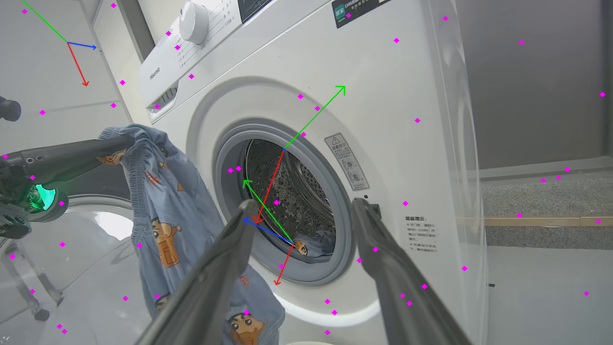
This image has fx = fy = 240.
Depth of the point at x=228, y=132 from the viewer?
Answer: The point at x=228, y=132 sits about 43.2 centimeters away.
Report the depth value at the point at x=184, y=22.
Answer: I'd estimate 36.1 centimeters.
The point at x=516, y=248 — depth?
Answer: Depth: 76.6 centimeters.
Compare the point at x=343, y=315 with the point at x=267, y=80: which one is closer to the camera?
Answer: The point at x=267, y=80 is in front.
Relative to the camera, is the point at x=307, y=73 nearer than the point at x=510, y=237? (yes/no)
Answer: Yes
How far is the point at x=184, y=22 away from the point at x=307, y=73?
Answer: roughly 23.4 centimeters
